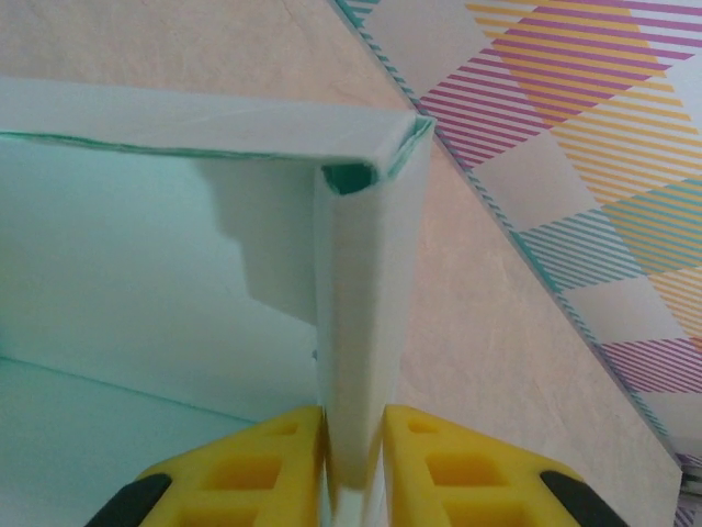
<question>Estimate how far pixel 658,120 lies from pixel 527,312 in the physical scene. [inches] Round it.</question>
<answer>8 inches</answer>
<question>Need depth of pixel 658,120 from the camera. [inches] Round it.</question>
<answer>13 inches</answer>
<question>Give the 3D distance separating pixel 566,171 and pixel 626,451. [inches] Round it.</question>
<answer>13 inches</answer>
<question>Looking at this photo, is pixel 527,312 or pixel 203,91 farther from where the picture was taken?</question>
<answer>pixel 527,312</answer>
<question>Who's closer to the camera, pixel 566,171 or pixel 325,427?</question>
<answer>pixel 325,427</answer>
<question>For this image, determine the depth of pixel 626,451. [inches] Round it.</question>
<answer>19 inches</answer>
<question>Pixel 551,291 from pixel 203,91, distance (inches)? Round it.</question>
<answer>16 inches</answer>
<question>Does pixel 551,291 fall at a range of less than 9.7 inches from the camera?</question>
<answer>no</answer>
